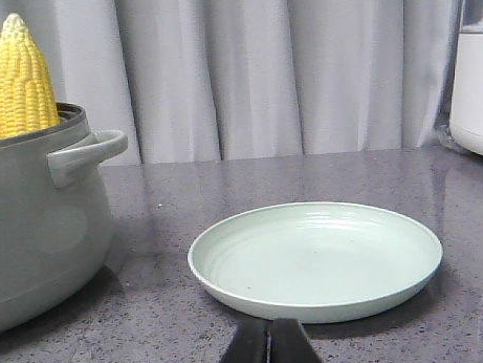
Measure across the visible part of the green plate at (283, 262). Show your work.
Physical span ~ 18.5 cm
Edges: (188, 262), (441, 262)
Span in the image = 441 - 188 = 253 px
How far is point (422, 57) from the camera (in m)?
0.775
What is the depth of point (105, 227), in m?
0.417
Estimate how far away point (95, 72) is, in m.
0.756
